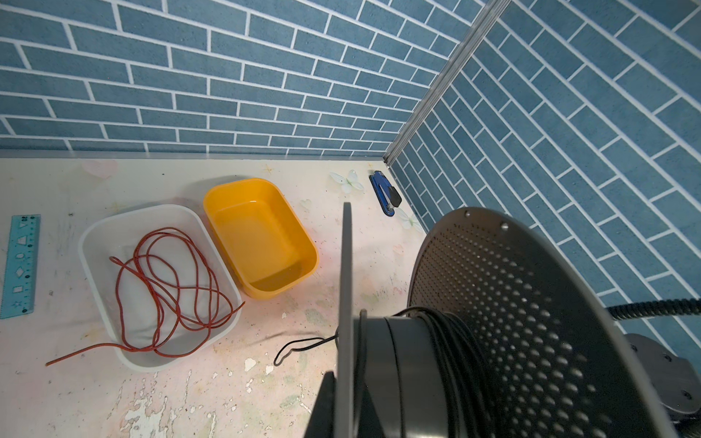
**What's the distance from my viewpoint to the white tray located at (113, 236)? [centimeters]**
Somewhere near 41.1 cm.

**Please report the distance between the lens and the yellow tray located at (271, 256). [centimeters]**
54.4 cm, roughly.

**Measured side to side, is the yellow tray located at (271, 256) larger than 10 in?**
No.

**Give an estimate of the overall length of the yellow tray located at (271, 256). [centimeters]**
Roughly 24.5 cm.

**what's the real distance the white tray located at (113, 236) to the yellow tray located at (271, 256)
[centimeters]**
Close to 26.6 cm.

